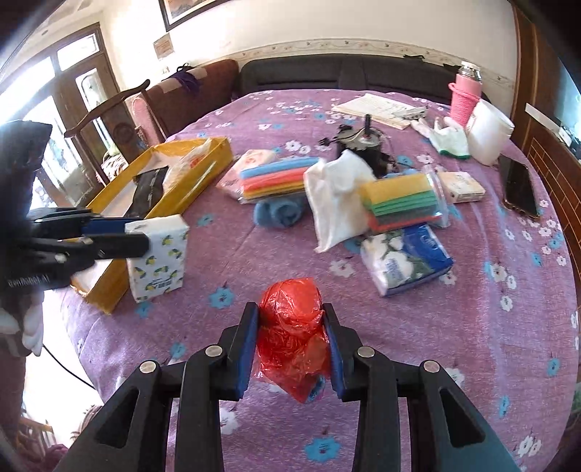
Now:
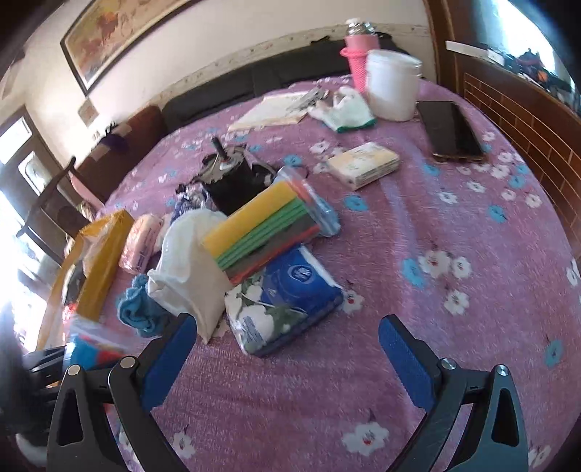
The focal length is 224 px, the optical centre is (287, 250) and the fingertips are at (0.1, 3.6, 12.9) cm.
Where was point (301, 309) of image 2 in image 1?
[429, 266]
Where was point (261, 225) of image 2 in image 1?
[408, 197]
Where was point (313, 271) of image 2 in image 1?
[436, 244]
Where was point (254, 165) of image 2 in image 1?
[380, 151]
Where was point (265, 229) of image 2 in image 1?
[411, 201]
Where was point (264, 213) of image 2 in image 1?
[411, 190]
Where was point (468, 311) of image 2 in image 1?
[511, 312]
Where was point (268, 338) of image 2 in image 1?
[406, 279]
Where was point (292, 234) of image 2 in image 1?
[425, 214]
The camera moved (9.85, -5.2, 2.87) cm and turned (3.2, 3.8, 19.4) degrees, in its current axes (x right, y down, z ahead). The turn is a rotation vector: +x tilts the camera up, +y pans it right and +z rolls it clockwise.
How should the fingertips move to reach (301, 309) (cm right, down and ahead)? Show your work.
Match in image 1: (429, 266)
Lens distortion: too large to triangulate
Estimated depth: about 13.5 cm
Right of the camera = (x - centre x) * depth / focal length = (301 - 287) * 13.5 / 224 = 0.8 cm
Down from the camera = (y - centre y) * depth / focal length = (309 - 250) * 13.5 / 224 = 3.6 cm
From the fingertips = (right, down, depth) - fingertips = (0.8, 3.6, 13.5) - (0.1, 3.6, 12.9) = (0.7, 0.0, 0.6) cm
Between the fingers? maybe
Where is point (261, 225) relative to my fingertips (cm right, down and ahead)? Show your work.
Match in image 1: (408, 197)
Lens distortion: too large to triangulate
Estimated depth: about 16.4 cm
Right of the camera = (x - centre x) * depth / focal length = (261 - 287) * 16.4 / 224 = -1.9 cm
Down from the camera = (y - centre y) * depth / focal length = (225 - 250) * 16.4 / 224 = -1.8 cm
From the fingertips = (right, down, depth) - fingertips = (-1.9, -1.8, 16.4) - (0.1, 3.6, 12.9) = (-2.0, -5.4, 3.5) cm
Between the fingers? no
